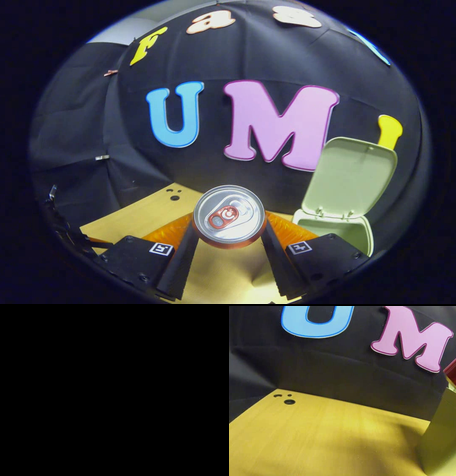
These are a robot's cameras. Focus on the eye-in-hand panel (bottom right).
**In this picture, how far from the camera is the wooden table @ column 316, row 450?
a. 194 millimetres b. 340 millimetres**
b

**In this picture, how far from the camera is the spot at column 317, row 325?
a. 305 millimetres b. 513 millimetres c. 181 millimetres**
b

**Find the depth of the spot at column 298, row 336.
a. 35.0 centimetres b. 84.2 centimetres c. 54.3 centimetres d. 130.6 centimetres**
c

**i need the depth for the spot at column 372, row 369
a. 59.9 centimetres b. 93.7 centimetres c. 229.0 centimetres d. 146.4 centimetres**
a

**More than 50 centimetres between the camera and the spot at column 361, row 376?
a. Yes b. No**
a

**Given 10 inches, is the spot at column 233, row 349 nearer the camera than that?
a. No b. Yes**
a

